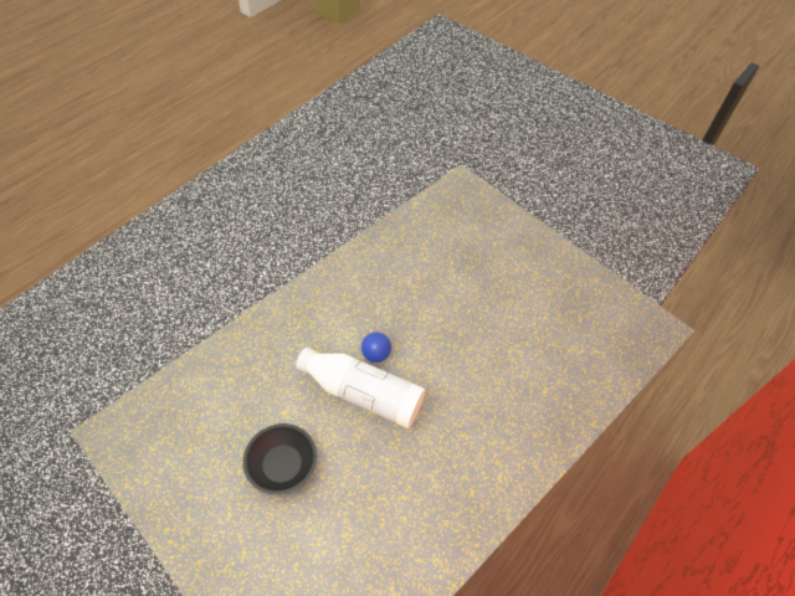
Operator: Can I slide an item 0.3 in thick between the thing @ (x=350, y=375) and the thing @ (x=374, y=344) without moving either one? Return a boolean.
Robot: true
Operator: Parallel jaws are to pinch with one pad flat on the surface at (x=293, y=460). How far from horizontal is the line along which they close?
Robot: 89 degrees
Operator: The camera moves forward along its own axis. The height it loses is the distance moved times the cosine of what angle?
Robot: 35 degrees
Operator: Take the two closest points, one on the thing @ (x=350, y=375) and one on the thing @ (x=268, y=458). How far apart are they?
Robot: 2.2 in
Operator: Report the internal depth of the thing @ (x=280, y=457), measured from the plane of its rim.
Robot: 0.7 in
